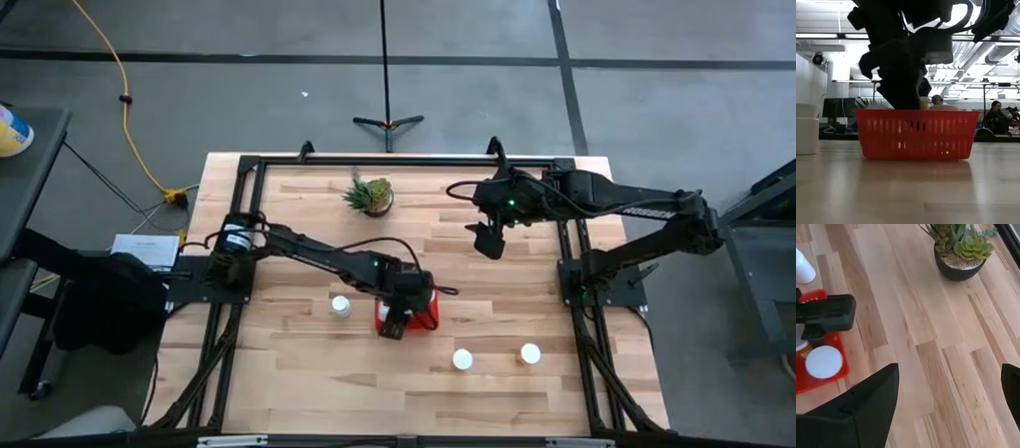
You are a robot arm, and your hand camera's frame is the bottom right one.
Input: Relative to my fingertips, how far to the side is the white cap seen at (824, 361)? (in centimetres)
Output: Left by 16.3 cm
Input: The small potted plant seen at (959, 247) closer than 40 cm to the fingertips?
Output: Yes
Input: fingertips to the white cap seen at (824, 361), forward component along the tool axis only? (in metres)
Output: 0.155 m
